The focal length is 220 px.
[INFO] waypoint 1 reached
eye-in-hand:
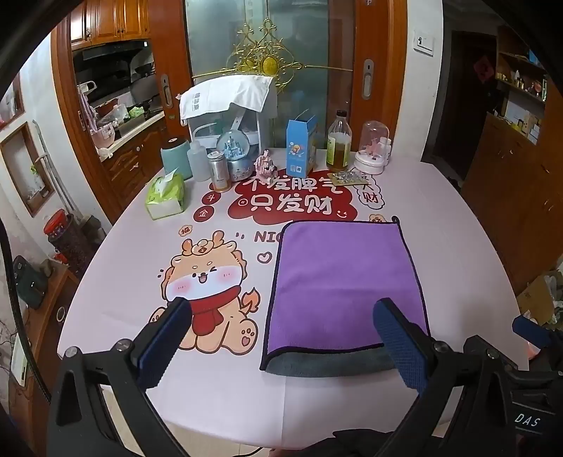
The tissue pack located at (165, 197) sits fifty centimetres from the camera.
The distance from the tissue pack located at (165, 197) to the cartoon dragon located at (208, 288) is twenty-eight centimetres.
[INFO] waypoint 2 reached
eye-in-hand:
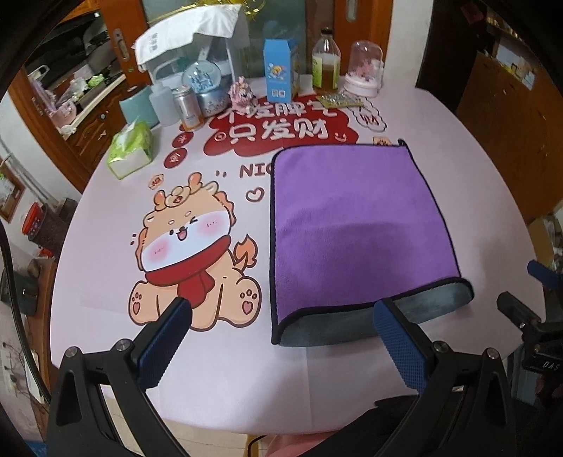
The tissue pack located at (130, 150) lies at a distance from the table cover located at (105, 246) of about twenty-one centimetres.
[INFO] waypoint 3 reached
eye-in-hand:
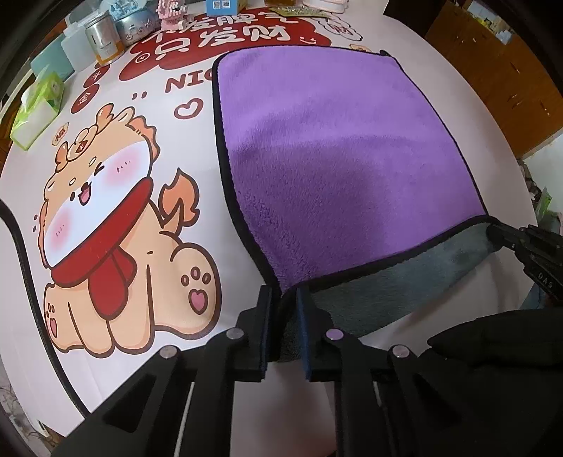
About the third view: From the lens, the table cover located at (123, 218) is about fourteen centimetres away.
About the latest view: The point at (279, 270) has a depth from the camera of fourteen centimetres.
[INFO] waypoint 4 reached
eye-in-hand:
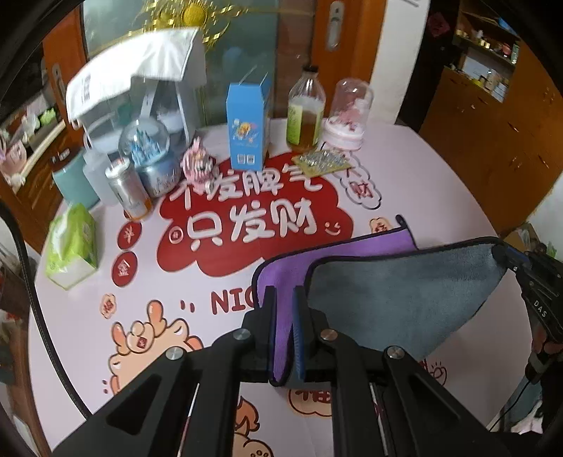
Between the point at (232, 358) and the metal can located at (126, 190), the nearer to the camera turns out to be the point at (232, 358).
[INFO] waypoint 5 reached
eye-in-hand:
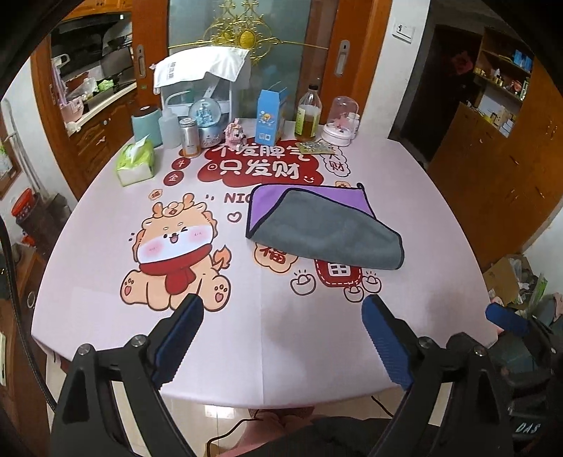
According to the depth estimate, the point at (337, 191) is fifty-two centimetres from the camera.
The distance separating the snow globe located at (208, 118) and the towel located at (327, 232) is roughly forty-seven centimetres.
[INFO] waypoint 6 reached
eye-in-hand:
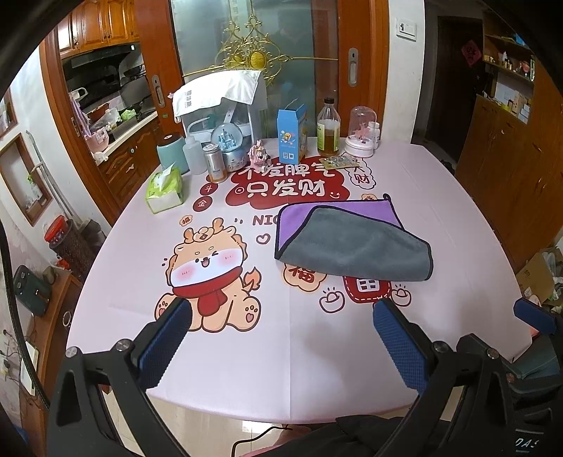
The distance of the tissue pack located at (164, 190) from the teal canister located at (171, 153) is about seventeen centimetres.
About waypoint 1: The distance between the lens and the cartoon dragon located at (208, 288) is thirty-nine centimetres.
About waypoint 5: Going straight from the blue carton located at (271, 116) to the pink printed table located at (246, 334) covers fifty-five centimetres.
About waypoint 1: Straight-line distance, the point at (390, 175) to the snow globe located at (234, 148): fifty-two centimetres.
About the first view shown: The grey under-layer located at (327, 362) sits twenty-eight centimetres from the camera.
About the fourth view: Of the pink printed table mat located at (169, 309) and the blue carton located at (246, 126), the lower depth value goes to the pink printed table mat.
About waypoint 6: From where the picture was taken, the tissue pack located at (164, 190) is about fifty-two centimetres away.
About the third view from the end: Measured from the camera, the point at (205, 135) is forty-nine centimetres away.
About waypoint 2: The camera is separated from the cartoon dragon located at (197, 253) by thirty centimetres.
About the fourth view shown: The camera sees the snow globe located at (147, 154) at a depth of thirty-one centimetres.
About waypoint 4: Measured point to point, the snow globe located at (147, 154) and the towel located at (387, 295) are forty-five centimetres apart.
